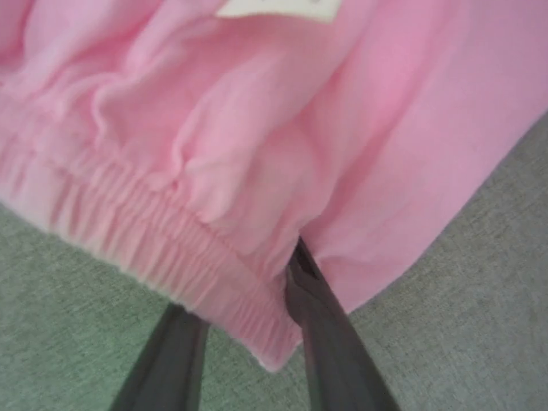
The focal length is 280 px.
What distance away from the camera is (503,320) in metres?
0.130

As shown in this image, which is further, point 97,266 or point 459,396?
point 459,396

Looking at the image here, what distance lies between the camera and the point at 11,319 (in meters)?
0.095

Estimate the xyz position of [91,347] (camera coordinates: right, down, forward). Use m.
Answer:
(-0.067, 0.053, 0.100)

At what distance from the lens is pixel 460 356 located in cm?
12.7

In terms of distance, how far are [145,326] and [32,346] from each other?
0.134 ft

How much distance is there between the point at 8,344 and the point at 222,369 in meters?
0.078

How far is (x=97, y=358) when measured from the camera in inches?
3.94

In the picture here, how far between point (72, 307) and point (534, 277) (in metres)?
0.199

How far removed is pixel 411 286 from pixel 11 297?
0.154 metres

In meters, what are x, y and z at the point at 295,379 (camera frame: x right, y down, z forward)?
(0.008, 0.069, 0.112)

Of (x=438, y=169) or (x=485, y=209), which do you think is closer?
(x=438, y=169)

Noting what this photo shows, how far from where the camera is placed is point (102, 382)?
0.100 m

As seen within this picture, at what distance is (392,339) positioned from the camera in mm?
120

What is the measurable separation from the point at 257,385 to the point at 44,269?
91 mm

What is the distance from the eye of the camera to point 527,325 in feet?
0.438

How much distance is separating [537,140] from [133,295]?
0.611ft

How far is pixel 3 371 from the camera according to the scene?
3.70 inches

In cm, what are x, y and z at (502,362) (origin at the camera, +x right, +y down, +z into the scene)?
(10.8, 7.4, 13.2)

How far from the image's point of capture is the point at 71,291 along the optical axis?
0.098m

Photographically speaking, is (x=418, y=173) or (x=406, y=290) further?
(x=406, y=290)
